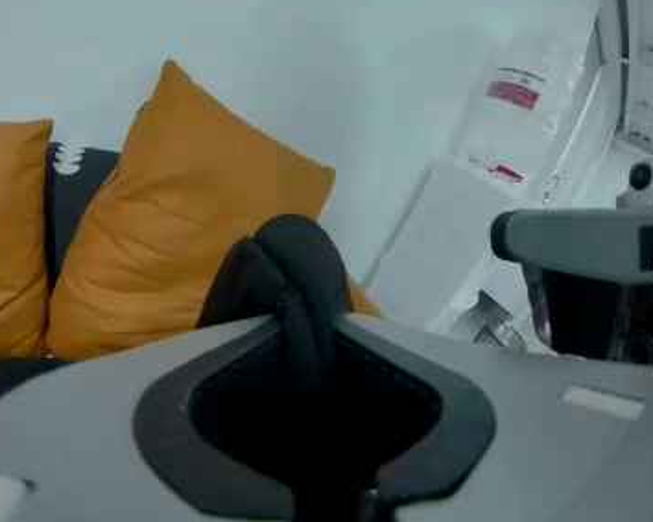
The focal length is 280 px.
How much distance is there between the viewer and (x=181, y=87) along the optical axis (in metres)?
0.348

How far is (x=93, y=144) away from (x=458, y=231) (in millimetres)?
953

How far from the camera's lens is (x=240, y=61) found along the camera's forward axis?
0.413m

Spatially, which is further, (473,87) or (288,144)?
(473,87)

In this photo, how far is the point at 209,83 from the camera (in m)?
0.413

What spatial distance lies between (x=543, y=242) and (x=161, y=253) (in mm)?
433

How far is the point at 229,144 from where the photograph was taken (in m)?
0.403

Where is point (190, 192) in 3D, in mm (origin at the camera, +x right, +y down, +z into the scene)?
(-204, -95, 380)

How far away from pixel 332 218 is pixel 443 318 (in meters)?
0.506

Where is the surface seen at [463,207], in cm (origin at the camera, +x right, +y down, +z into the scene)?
(42.0, -14.6, 80.0)

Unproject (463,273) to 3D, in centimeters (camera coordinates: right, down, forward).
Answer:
(41.5, 5.3, 83.0)

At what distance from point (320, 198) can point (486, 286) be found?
1667mm

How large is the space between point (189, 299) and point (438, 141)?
85.0 centimetres

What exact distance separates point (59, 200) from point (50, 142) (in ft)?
0.374

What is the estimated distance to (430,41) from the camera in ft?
1.881

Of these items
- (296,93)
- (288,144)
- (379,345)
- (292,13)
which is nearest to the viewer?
(379,345)

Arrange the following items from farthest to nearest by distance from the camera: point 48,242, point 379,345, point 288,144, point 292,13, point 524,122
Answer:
point 524,122 → point 288,144 → point 292,13 → point 48,242 → point 379,345

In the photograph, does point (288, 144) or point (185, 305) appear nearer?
point (185, 305)

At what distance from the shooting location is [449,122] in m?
0.804

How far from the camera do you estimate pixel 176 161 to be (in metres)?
0.359

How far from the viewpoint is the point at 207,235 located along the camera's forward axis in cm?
41.0

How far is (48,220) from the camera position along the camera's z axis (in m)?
0.337

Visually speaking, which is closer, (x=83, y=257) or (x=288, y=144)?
(x=83, y=257)
